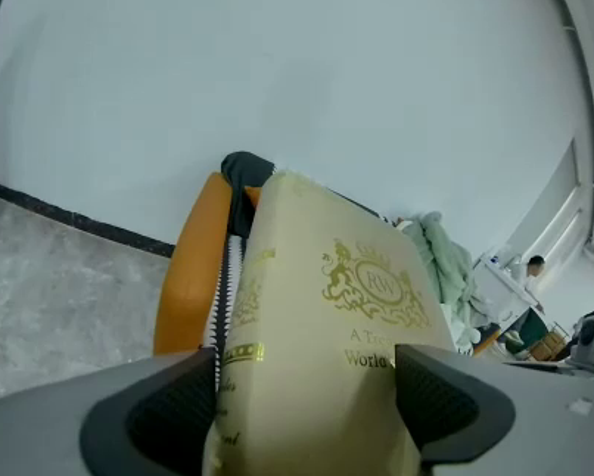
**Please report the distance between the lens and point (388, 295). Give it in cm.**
11.2

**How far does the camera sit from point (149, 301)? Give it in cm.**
82.0

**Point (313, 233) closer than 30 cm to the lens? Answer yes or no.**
yes

